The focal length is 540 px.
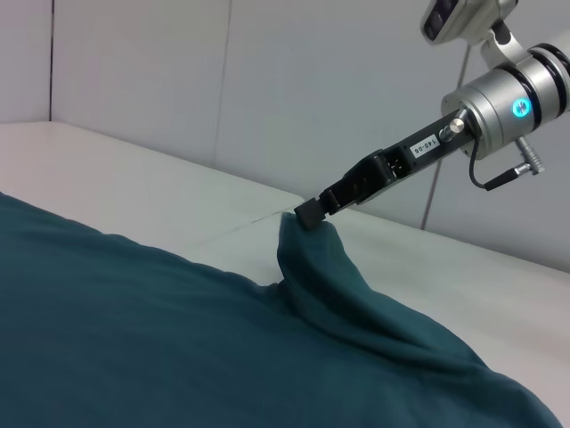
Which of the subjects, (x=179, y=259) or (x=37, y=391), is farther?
(x=179, y=259)

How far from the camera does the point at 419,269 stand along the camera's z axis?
0.662 m

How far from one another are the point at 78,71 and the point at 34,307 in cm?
73.8

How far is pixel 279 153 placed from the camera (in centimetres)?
90.9

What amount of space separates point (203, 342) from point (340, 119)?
1.701 feet

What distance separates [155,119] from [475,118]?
685 mm

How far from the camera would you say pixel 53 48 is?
3.489 feet

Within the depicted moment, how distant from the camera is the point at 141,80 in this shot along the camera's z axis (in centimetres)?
99.9

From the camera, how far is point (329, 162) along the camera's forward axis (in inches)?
34.32

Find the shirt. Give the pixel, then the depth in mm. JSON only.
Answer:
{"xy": [178, 339], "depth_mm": 420}

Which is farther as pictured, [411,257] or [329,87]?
[329,87]

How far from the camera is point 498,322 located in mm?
558

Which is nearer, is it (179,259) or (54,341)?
(54,341)

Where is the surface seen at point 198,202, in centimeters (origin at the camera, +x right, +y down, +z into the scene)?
(-11.4, -2.1, 76.7)

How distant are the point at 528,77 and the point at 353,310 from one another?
9.63 inches

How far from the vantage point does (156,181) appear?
833 mm

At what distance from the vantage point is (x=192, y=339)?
423 millimetres

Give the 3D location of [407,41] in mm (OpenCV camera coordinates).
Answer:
(182, -250, 776)
